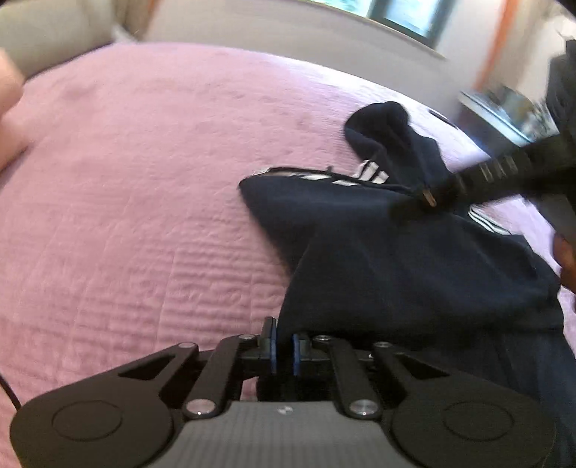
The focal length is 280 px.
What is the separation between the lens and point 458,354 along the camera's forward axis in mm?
179

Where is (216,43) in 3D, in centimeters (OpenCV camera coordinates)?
(-48.7, -134.9, 156.6)

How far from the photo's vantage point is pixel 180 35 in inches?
58.38

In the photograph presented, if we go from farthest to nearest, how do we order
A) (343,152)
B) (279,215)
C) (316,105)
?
(316,105), (343,152), (279,215)

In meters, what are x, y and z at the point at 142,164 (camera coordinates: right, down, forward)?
(-0.168, -0.083, 0.284)

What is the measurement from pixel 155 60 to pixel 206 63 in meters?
0.176

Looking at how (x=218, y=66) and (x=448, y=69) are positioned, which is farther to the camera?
(x=448, y=69)

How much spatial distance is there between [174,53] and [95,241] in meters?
0.945

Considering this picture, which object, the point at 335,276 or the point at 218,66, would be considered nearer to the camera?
the point at 335,276

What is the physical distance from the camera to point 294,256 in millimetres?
213

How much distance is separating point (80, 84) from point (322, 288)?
29.62 inches

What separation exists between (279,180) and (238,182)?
5.2 cm

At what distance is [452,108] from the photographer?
192.2 centimetres

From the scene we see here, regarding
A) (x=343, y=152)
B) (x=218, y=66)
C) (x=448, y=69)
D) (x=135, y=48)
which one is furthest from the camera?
(x=448, y=69)

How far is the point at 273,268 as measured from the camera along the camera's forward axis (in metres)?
0.223

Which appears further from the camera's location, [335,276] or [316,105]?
[316,105]

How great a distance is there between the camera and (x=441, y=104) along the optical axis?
6.261ft

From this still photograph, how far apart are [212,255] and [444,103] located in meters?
2.467

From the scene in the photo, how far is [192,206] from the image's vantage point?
0.832 ft

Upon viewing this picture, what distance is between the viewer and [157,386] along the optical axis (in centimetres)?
6.1

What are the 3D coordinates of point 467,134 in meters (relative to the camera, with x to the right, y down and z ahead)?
(1.494, -0.857, 1.868)

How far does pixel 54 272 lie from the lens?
0.162m

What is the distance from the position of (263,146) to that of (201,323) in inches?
10.69
